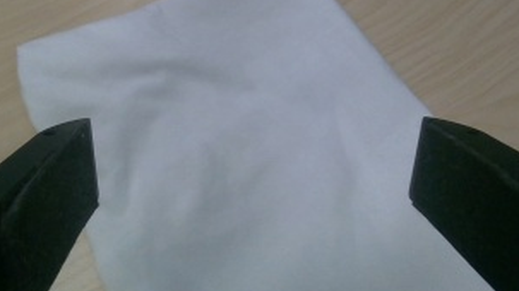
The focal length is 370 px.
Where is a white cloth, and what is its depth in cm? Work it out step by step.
Location: (247, 103)
Opposite edges: (94, 249), (427, 114)
Size in pixels = √((427 − 94)² + (249 − 114)²) = 359 px
Physical size ≈ 16.7 cm
Depth = focal length × physical size ÷ size in pixels = 370 × 16.7 ÷ 359 = 17.2 cm
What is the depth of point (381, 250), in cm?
15.5
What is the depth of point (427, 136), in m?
0.086
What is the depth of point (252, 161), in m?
0.171
